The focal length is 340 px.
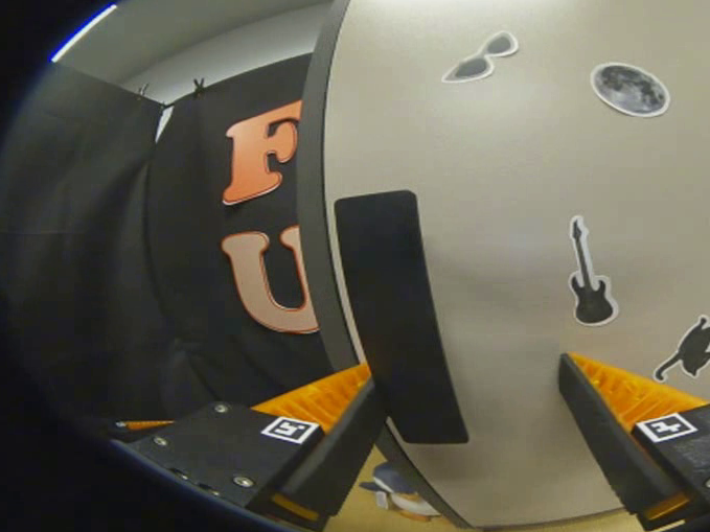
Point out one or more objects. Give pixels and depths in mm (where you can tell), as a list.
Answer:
- black bar handle (398, 320)
- white door (601, 195): 118 mm

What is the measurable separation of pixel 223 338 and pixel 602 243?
1.101 meters

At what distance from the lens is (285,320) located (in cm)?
87.9

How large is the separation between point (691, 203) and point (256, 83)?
101.3 cm

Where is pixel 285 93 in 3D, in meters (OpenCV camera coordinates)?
(-0.222, -0.489, 0.762)

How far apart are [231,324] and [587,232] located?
1034mm

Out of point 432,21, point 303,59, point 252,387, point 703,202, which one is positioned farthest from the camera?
point 252,387

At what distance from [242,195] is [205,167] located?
202mm

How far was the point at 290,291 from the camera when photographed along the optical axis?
0.849 m

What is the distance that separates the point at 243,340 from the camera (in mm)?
993

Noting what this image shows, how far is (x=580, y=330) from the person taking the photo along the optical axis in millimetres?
126

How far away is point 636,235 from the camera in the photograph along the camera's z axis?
0.113 meters

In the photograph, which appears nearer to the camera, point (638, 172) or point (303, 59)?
point (638, 172)

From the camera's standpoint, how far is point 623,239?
11.5cm

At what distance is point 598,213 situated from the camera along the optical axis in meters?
0.120

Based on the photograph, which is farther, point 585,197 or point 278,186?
point 278,186

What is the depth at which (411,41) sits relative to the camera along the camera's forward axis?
155mm

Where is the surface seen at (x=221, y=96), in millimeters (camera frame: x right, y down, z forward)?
(-473, -548, 858)
